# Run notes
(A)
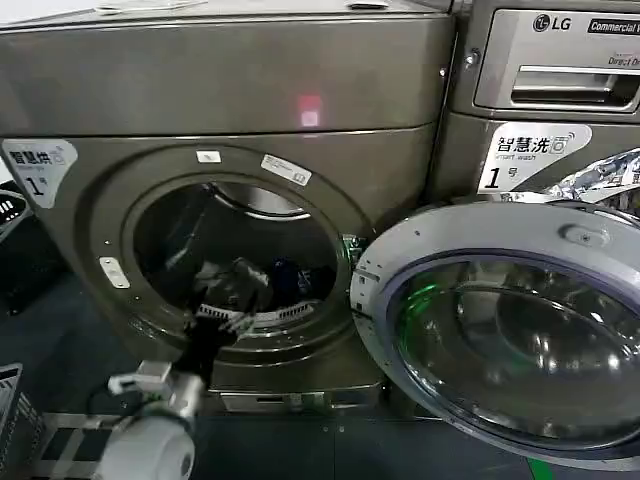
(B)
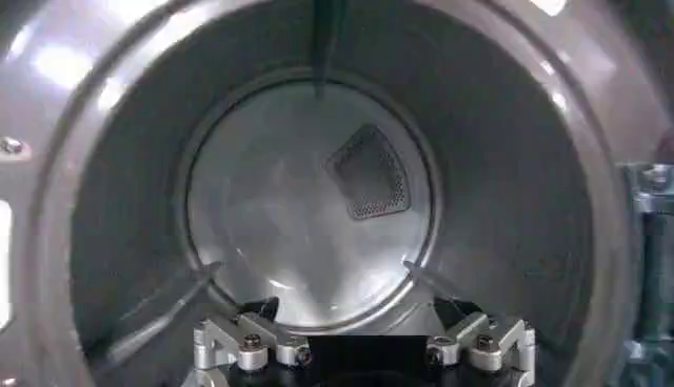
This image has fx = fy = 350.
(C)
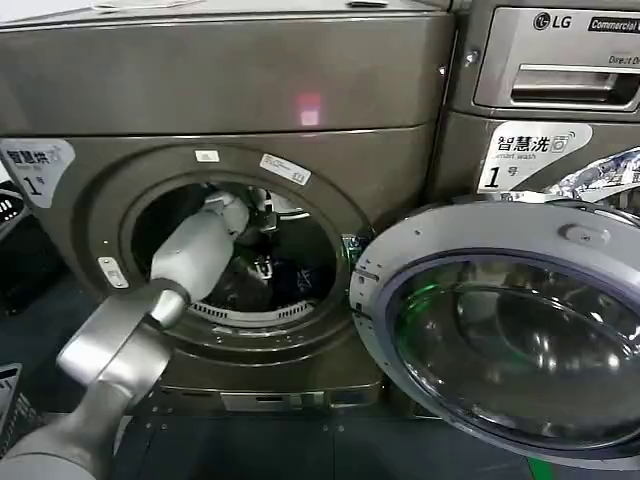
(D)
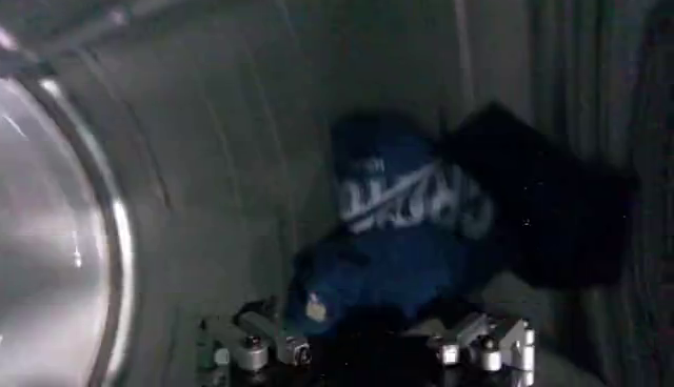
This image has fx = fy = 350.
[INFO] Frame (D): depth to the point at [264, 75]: 373 millimeters
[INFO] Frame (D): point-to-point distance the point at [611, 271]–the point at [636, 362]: 60 millimeters
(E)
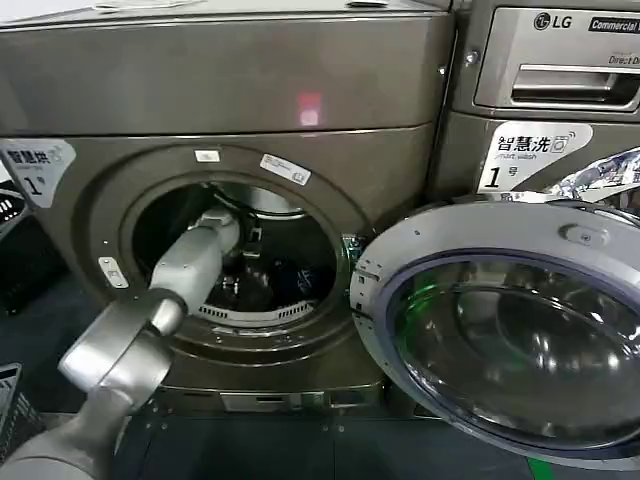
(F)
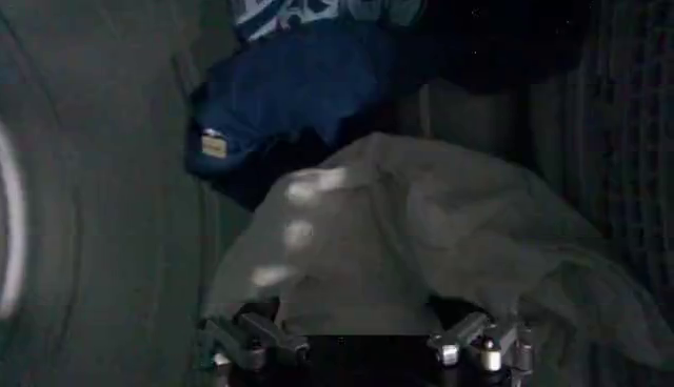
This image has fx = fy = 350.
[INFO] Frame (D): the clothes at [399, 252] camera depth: 294 millimeters
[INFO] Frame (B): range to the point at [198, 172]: 769 millimeters
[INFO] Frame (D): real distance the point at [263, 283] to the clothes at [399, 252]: 215 millimeters
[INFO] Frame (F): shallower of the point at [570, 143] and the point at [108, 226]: the point at [570, 143]
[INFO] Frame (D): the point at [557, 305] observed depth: 285 millimeters
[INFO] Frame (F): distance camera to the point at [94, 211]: 406 millimeters
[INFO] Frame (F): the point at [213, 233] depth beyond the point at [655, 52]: 217 millimeters
